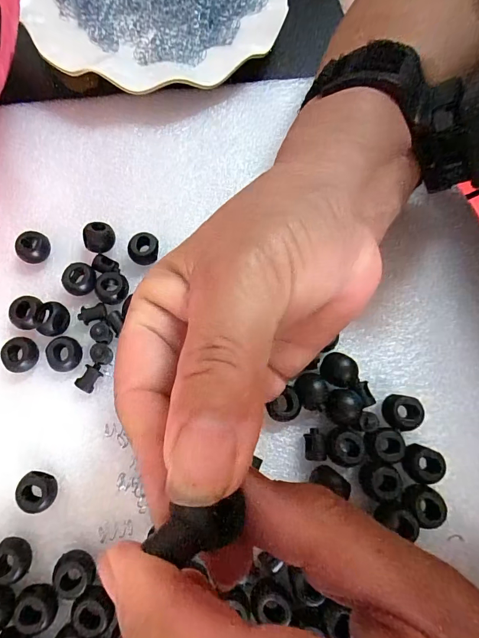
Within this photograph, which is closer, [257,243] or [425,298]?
[257,243]

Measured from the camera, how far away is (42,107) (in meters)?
0.221

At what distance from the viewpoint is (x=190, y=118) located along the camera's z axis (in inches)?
9.17

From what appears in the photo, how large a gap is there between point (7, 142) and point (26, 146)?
13 millimetres

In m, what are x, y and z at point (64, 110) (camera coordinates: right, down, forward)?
(-0.115, -0.135, 0.223)

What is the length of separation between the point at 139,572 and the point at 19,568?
4.94 inches

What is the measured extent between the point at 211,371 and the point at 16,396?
0.144m

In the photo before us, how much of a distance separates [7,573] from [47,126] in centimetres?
24.4

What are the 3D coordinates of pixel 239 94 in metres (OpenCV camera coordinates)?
(-0.002, -0.148, 0.242)

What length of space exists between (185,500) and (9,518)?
143 mm

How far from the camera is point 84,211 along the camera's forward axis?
20.8 cm

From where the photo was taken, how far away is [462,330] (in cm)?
21.7

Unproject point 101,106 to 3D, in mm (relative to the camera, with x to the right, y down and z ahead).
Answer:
(-91, -138, 226)

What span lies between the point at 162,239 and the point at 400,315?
138mm

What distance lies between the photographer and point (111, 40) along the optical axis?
234mm

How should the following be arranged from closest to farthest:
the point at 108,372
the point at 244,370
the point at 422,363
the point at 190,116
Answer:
the point at 244,370
the point at 108,372
the point at 422,363
the point at 190,116

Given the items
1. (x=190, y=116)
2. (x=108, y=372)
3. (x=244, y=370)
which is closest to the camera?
(x=244, y=370)

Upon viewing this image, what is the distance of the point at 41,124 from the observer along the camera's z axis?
0.218m

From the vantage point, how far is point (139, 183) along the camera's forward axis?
8.53 inches

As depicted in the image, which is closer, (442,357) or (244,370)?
(244,370)

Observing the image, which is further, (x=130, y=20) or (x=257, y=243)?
(x=130, y=20)

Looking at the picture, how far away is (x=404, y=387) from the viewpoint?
0.204m

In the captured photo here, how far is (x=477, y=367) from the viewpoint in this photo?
0.706 ft
